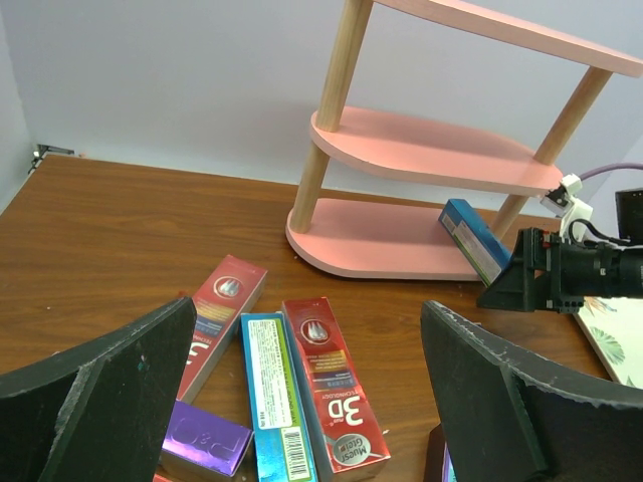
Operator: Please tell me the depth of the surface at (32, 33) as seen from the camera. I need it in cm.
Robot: Around 55.1 cm
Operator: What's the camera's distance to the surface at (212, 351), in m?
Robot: Around 0.388 m
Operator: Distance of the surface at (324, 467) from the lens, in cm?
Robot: Around 33.9 cm
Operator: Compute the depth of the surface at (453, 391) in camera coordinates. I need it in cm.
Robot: Around 11.1 cm
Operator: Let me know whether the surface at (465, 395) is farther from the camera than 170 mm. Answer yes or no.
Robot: No
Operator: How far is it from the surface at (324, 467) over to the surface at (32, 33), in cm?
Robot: Around 67.9 cm
